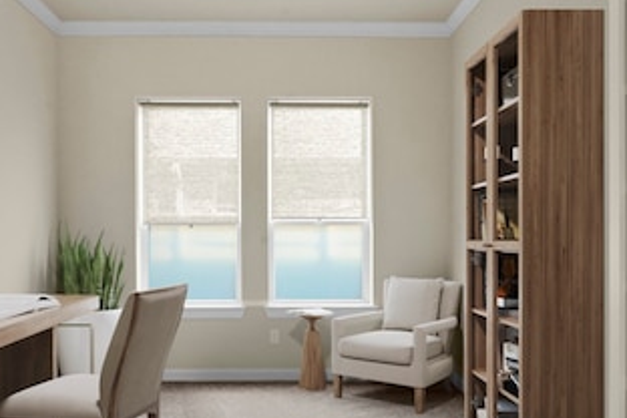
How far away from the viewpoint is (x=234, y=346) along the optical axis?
219 inches

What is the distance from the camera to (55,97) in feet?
17.8

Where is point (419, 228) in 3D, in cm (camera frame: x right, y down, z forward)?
(81, 15, 566)

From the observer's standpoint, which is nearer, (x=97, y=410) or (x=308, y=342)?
(x=97, y=410)

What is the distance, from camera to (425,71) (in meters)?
5.68

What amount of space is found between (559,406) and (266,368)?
9.64 ft

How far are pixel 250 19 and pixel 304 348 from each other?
2464mm

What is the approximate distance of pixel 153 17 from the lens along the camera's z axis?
5.39 m

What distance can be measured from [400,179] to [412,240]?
0.47 m

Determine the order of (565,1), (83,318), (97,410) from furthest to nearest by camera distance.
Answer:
(83,318) → (565,1) → (97,410)

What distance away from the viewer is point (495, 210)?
3462 mm

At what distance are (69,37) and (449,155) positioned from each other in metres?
3.03

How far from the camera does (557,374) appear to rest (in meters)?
2.98

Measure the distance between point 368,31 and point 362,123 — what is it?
70 centimetres

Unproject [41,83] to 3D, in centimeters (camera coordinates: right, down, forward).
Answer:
(-192, -88, 510)

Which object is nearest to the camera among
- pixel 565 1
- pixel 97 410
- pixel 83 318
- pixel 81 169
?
pixel 97 410

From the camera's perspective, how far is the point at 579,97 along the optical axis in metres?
3.04

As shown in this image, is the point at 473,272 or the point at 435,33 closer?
the point at 473,272

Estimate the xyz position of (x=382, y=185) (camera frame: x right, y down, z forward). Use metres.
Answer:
(0.53, -0.17, 5.64)

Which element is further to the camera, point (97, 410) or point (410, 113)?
point (410, 113)

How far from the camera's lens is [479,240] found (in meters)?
3.89

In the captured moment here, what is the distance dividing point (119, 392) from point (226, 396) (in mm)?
2369

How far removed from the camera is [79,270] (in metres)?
4.96
